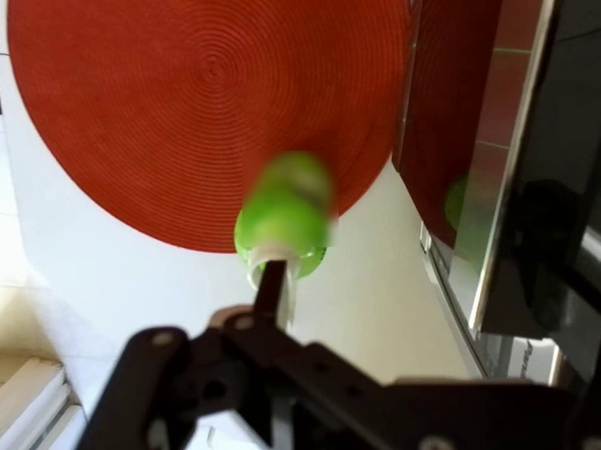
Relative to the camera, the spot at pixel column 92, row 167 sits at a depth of 470 mm.
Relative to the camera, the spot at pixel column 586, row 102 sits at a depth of 139 mm.
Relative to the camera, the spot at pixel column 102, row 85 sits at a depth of 442 mm.
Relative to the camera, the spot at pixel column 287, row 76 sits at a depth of 425 mm.
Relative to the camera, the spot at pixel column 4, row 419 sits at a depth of 1284 mm.
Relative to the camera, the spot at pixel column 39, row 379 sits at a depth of 1444 mm.
